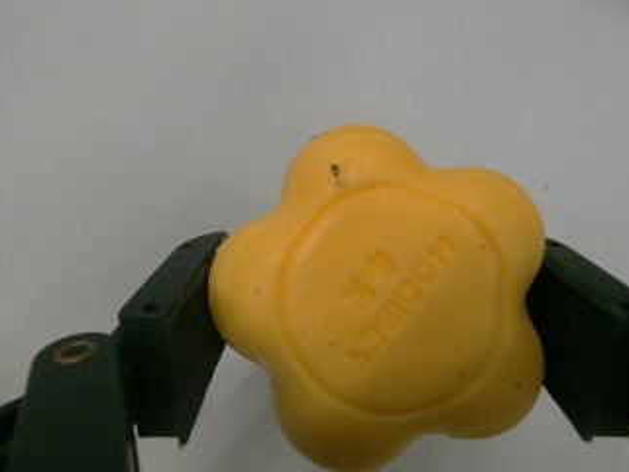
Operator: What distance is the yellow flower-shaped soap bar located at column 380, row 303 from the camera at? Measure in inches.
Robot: 2.7 in
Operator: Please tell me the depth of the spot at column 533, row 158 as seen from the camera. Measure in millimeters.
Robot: 166 mm
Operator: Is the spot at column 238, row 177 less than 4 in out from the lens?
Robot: No
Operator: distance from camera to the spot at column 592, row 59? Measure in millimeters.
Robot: 178 mm
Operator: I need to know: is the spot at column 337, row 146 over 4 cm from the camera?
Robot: Yes
